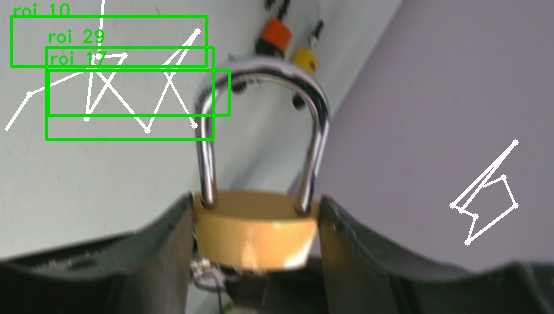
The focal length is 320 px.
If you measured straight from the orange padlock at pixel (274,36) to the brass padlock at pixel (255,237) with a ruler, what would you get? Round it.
roughly 29 cm
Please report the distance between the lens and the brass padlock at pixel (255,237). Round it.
Depth: 13 cm.
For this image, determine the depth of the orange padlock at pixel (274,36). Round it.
37 cm.
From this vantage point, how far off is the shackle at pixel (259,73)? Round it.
The camera is 11 cm from the shackle at pixel (259,73).
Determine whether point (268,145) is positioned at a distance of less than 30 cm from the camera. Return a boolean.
false
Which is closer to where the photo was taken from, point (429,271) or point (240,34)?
Point (429,271) is in front.
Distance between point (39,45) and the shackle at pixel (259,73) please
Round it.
roughly 18 cm
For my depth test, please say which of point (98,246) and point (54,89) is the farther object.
I think point (98,246).
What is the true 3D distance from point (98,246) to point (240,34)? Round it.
About 28 cm, straight-line.
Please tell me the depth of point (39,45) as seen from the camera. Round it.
Somewhere near 20 cm.
